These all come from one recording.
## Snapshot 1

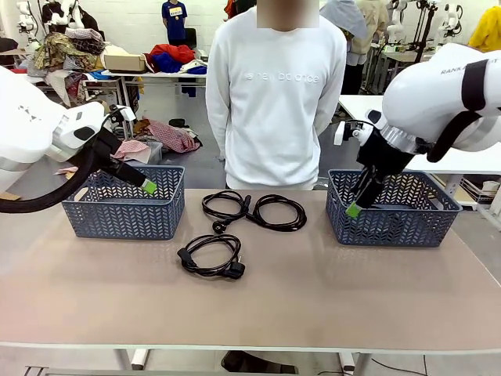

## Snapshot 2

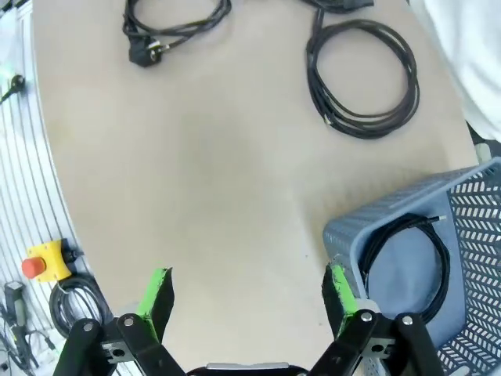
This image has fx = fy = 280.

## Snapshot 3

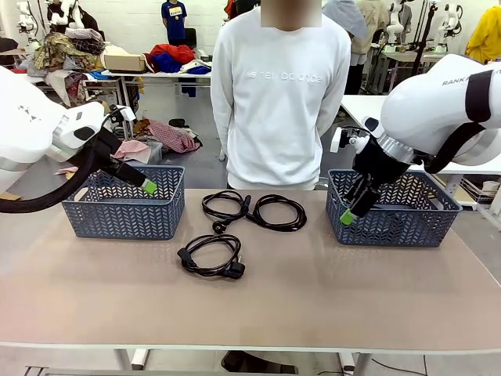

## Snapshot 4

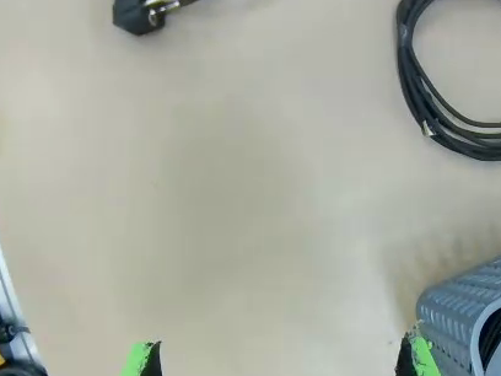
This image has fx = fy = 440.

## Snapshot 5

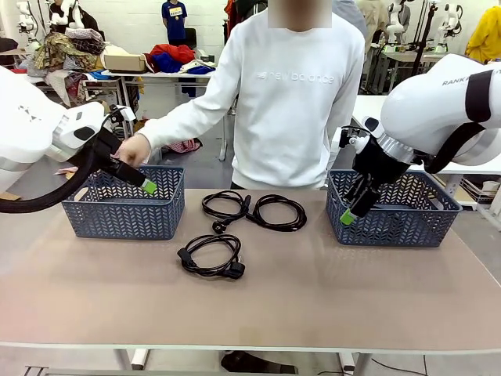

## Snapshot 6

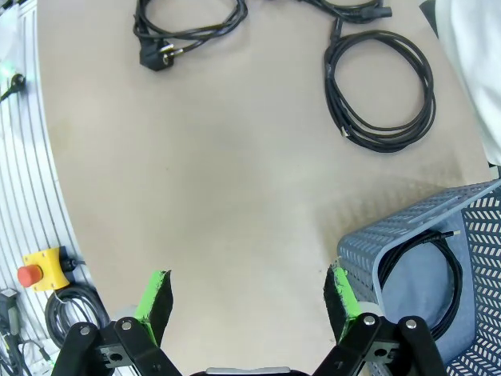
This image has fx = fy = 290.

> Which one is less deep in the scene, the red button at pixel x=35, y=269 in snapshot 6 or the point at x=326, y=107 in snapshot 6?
The point at x=326, y=107 in snapshot 6 is nearer the lens.
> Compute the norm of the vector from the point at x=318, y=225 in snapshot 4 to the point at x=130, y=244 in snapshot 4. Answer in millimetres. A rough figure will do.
About 145mm, straight-line.
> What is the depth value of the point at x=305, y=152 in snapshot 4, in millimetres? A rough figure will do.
The depth is 336mm.
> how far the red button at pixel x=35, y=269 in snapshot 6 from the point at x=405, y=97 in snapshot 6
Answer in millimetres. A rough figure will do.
Close to 646mm.
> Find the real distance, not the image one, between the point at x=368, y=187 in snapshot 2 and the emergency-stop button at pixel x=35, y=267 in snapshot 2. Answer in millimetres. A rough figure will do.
About 554mm, straight-line.
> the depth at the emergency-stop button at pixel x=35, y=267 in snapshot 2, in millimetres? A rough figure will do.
Roughly 390mm.
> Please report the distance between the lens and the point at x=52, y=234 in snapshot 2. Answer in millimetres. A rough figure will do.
It's 479mm away.
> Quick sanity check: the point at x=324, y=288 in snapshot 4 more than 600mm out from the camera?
No.
